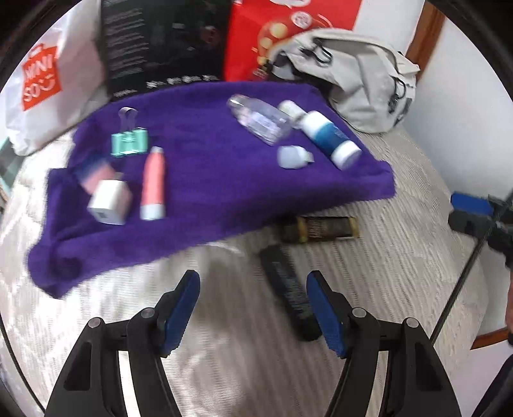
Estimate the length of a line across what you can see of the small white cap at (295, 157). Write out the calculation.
Real size: about 2.4 cm
Edges: (295, 145), (295, 169)
Apparent size = 169 - 145 = 24 px
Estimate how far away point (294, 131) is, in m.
0.23
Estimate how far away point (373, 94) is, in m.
0.21
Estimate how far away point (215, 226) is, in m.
0.13
